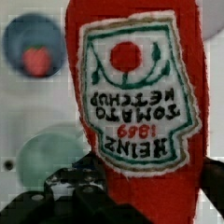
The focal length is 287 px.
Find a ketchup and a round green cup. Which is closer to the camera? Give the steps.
Ketchup: pixel (141, 93), depth: about 13.5 cm
Round green cup: pixel (49, 158), depth: about 47.8 cm
Compare the depths: 13.5 < 47.8
Answer: ketchup
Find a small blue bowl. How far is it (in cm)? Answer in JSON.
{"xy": [34, 44], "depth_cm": 48.7}
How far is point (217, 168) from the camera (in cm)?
13.9
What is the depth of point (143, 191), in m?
0.15
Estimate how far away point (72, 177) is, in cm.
12.5
